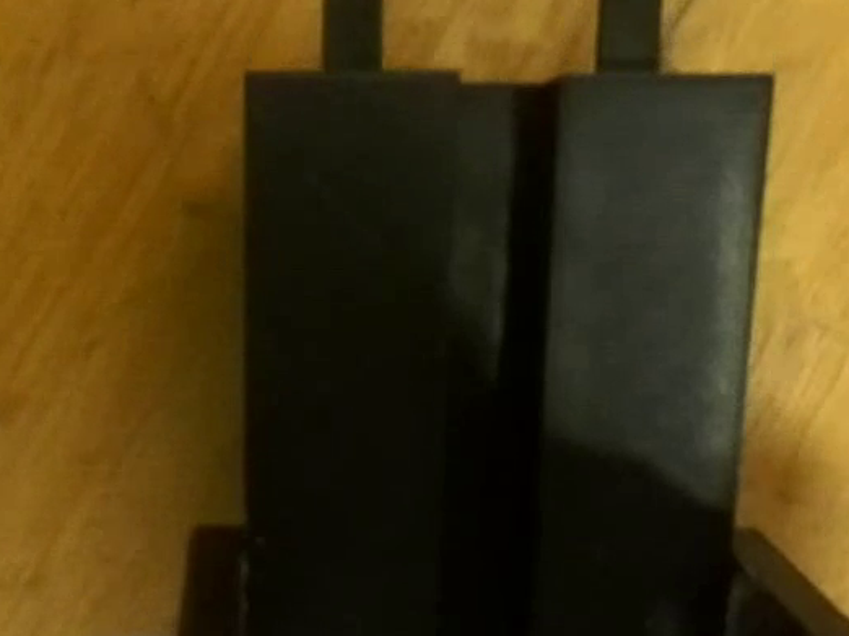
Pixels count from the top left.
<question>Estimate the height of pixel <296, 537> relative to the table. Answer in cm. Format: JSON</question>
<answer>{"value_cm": 2.6}</answer>
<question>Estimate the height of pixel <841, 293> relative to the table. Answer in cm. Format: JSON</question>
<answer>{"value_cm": 0.0}</answer>
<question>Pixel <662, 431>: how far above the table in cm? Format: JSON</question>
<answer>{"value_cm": 2.7}</answer>
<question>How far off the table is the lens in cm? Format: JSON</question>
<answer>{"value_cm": 17.4}</answer>
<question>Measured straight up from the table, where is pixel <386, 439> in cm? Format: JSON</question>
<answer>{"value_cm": 2.7}</answer>
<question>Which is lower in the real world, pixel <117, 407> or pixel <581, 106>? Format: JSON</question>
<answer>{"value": "pixel <117, 407>"}</answer>
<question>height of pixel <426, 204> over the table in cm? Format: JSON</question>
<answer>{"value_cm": 2.8}</answer>
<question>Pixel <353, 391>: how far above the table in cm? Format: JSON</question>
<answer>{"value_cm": 2.7}</answer>
